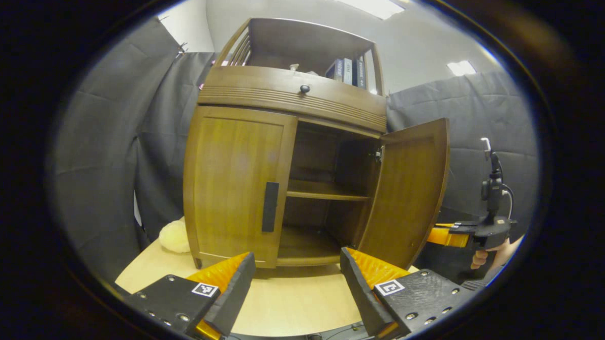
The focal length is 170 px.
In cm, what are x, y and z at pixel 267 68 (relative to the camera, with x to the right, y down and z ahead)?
(-9.6, -33.4, 37.9)

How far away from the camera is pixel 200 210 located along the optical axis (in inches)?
14.33

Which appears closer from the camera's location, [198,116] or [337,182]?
[198,116]

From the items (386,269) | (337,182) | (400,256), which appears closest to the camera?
(386,269)

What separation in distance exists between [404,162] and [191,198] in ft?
1.856

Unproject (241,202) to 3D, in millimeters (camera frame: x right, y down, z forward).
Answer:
(-158, 96, 395)

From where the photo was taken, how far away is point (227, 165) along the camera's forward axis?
1.230ft

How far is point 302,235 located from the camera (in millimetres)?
709

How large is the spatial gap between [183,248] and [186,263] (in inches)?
2.84

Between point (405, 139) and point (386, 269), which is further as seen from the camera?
point (405, 139)

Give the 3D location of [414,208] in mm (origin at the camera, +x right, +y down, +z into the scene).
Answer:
(262, 100, 303)

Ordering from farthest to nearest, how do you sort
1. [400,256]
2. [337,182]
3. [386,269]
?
[337,182] > [400,256] > [386,269]

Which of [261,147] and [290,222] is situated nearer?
[261,147]

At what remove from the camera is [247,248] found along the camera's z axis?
413 millimetres

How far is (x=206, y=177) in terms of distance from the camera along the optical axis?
1.186 ft

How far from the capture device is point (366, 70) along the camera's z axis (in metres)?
0.565

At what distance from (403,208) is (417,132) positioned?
212 mm

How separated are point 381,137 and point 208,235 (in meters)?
0.613

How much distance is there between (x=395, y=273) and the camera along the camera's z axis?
0.268 feet

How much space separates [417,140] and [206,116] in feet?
1.748

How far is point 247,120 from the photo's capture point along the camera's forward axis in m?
0.379

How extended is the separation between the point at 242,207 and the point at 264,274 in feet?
1.187

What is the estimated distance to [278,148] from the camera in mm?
409
